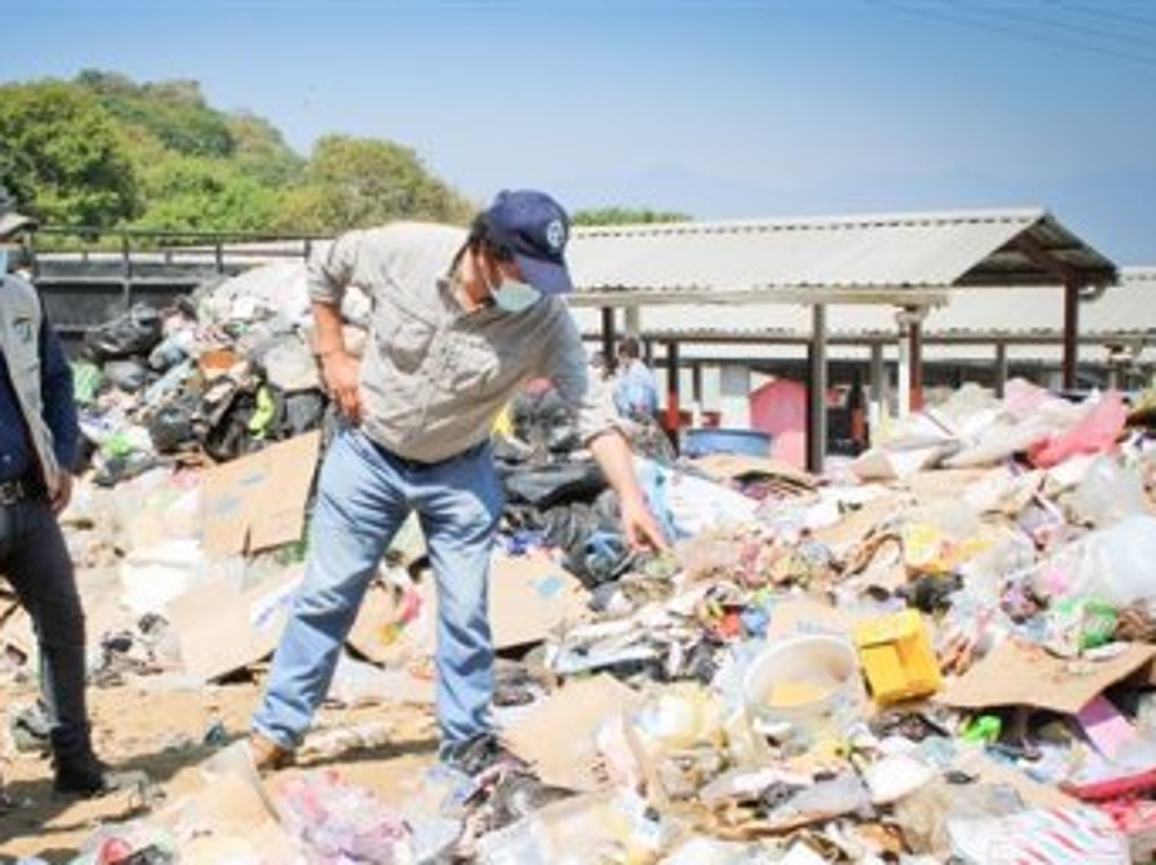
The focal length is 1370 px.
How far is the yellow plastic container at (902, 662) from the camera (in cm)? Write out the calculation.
Endpoints: (887, 612), (909, 702)
Physical size ≈ 29.7 cm
Apparent size = √((909 - 887)² + (702 - 612)²) = 93 px
Depth = focal length × physical size / apparent size = 1370 × 29.7 / 93 = 437.5 cm
